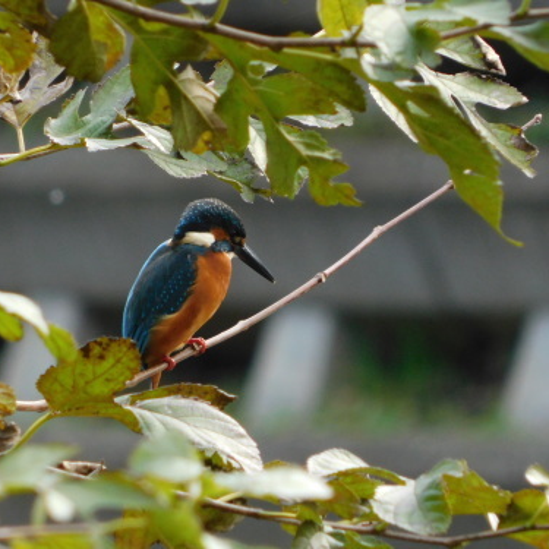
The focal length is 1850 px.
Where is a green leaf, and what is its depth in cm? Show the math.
Location: (448, 145)
Endpoints: (384, 82), (514, 242)
Size in the image = √((514 - 384)² + (242 - 82)²) = 206 px
Actual size ≈ 11.7 cm
Depth = focal length × actual size / size in the image = 1850 × 11.7 / 206 = 105.1 cm
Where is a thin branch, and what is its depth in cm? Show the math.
Location: (302, 287)
Endpoints: (126, 384), (451, 188)
Size in the image = √((451 - 126)² + (384 - 188)²) = 380 px
Actual size ≈ 27.2 cm
Depth = focal length × actual size / size in the image = 1850 × 27.2 / 380 = 132.4 cm
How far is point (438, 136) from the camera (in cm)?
105.2
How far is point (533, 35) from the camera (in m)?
1.007
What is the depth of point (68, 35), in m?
1.104
